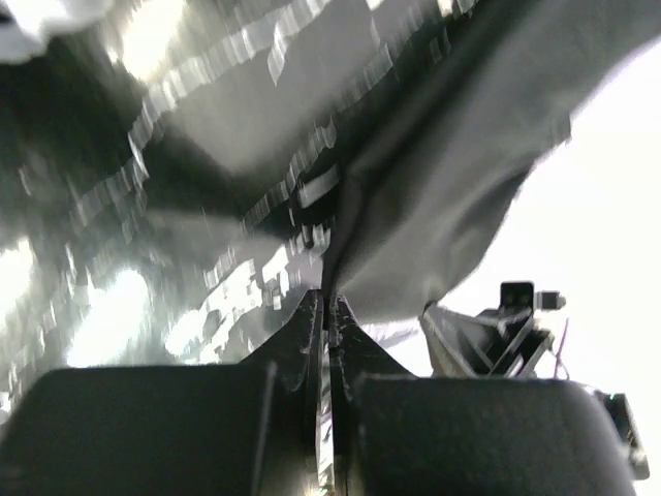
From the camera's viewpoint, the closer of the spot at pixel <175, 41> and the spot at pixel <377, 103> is the spot at pixel <175, 41>.
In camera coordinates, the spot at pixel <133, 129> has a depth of 8.7 centimeters.
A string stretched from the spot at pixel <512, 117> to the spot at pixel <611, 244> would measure 59.4 centimeters.
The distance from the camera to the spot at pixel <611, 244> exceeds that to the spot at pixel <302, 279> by 45.0 centimeters.
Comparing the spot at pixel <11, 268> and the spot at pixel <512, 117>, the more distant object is the spot at pixel <512, 117>.
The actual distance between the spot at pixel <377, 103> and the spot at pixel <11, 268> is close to 11.8 centimeters.
